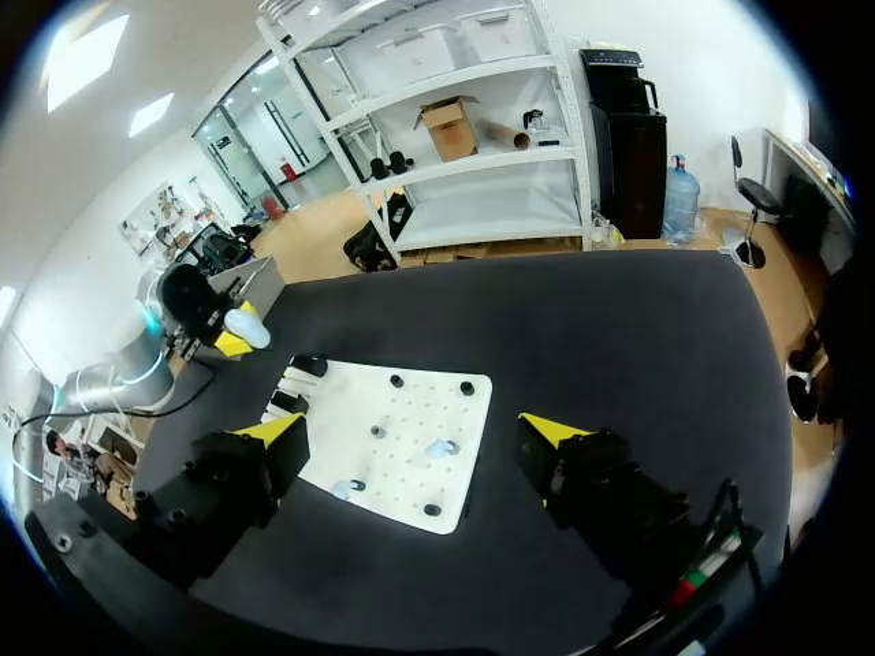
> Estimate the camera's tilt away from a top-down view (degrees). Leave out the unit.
43
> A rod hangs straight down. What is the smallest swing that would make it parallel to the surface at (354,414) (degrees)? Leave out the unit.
89
